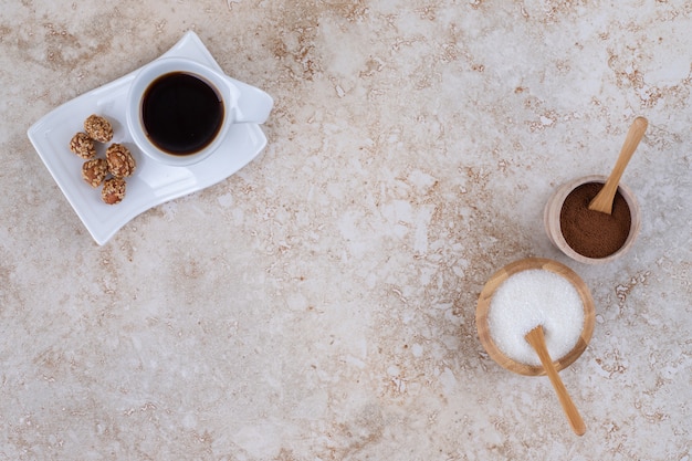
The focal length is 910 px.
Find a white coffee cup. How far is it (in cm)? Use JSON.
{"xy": [224, 91], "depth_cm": 64.3}
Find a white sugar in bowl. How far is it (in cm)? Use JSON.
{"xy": [533, 308], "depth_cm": 66.4}
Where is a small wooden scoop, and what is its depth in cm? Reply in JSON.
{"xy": [555, 379], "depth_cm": 63.8}
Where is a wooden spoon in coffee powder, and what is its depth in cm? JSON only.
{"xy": [619, 167], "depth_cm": 62.7}
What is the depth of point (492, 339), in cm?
66.6
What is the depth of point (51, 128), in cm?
66.4
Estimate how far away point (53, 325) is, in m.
0.70
